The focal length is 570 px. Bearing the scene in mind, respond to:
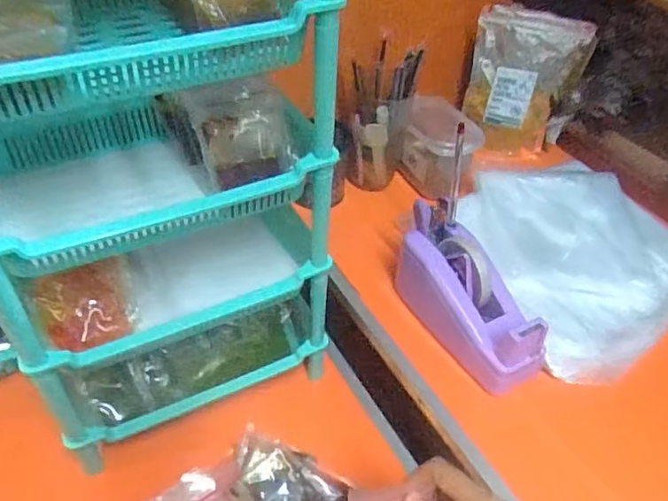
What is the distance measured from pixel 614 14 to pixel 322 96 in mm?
577

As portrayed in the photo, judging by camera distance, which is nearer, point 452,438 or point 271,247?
point 452,438

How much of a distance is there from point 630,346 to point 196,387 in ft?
1.648

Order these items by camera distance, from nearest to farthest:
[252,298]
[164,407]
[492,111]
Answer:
[252,298] → [164,407] → [492,111]

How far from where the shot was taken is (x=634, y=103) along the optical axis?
2.842ft

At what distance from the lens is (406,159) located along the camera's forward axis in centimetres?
84.6

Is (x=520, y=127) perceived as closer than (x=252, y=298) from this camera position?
No

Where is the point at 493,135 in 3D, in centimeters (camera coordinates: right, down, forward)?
(25.2, -18.1, 90.3)

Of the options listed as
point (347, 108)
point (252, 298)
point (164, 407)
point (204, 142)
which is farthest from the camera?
point (347, 108)

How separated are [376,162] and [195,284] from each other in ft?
1.046

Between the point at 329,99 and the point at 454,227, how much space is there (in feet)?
0.899

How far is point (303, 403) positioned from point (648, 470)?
391 mm

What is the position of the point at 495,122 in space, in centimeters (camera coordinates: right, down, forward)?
(25.1, -19.9, 88.9)

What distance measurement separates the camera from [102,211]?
53.0 centimetres

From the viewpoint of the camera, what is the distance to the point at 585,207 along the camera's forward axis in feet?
2.505

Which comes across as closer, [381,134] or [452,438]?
[452,438]

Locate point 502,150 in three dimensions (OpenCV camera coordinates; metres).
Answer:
(0.268, -0.160, 0.908)

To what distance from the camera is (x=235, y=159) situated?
0.509 meters

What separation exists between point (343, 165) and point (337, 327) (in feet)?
0.809

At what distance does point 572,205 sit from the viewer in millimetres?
766

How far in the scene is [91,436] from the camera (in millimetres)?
588

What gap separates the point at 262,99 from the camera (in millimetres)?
517

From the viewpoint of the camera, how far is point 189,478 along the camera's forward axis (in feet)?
1.078
